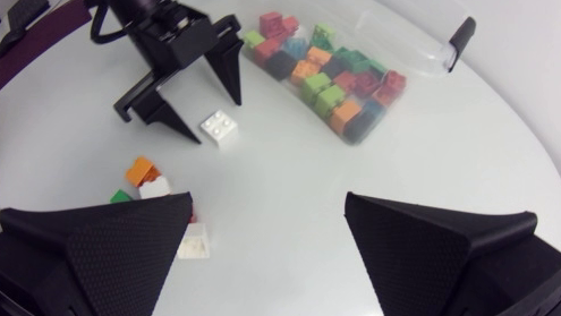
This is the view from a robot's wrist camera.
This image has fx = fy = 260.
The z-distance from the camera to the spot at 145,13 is 0.170 metres.
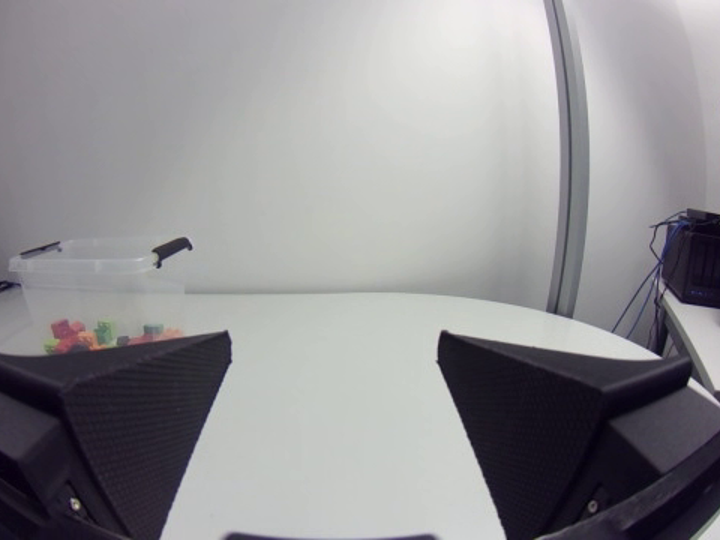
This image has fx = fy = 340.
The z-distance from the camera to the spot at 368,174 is 0.768 metres.
